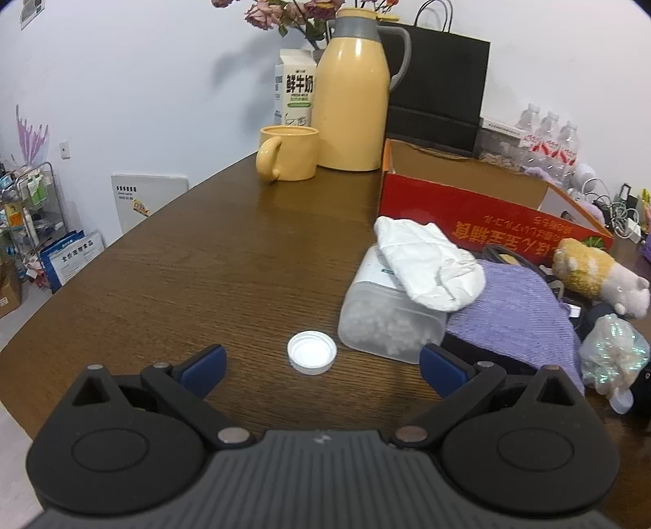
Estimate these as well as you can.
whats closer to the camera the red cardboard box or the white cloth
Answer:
white cloth
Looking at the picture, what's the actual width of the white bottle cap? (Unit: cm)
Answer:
3.0
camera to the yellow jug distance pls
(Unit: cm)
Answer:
43.8
